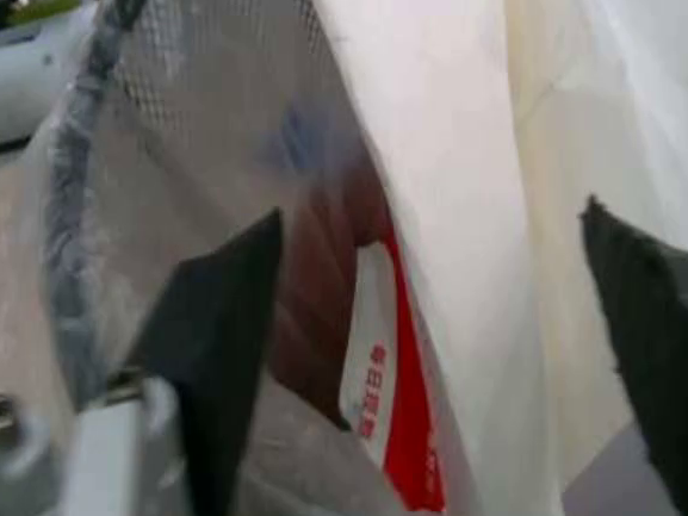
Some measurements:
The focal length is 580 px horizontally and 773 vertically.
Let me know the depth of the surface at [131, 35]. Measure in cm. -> approx. 17.8 centimeters
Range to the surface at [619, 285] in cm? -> approx. 11.3 centimeters
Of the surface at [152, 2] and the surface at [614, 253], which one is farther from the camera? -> the surface at [152, 2]
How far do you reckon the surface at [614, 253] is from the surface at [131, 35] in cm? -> approx. 14.3 centimeters
